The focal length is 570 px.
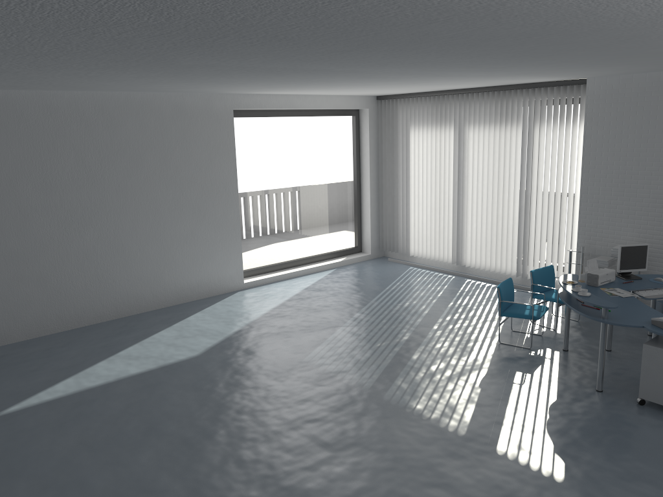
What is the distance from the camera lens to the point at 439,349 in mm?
6875

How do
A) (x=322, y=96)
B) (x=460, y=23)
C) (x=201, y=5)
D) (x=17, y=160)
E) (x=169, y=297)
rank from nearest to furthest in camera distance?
(x=201, y=5)
(x=460, y=23)
(x=17, y=160)
(x=169, y=297)
(x=322, y=96)

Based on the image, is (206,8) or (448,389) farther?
(448,389)

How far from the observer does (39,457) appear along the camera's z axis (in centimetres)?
482

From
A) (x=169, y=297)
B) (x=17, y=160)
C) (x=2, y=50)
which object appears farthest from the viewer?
(x=169, y=297)

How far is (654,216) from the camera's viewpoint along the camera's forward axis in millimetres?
7565

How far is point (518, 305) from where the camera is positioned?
7163mm

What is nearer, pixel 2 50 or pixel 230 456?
pixel 2 50

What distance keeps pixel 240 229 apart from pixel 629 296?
583 cm

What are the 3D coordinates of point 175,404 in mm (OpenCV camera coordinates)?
(-1548, 1542, 5685)

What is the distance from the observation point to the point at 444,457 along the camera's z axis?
15.2 ft

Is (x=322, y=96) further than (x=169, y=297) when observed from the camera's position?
Yes

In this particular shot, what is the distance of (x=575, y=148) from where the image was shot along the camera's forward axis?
27.5 feet

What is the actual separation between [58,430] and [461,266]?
7.17 m

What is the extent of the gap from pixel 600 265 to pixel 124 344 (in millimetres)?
6407

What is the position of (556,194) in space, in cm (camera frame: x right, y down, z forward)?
(338, -81, 862)

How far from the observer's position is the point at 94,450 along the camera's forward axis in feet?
16.1

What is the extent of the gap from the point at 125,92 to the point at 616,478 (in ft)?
24.0

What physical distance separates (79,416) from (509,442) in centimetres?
397

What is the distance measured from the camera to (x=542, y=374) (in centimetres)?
611

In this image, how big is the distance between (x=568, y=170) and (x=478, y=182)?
1.52 meters

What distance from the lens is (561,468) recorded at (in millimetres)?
4452

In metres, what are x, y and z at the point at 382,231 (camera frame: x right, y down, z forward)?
(1.03, -0.35, 11.61)
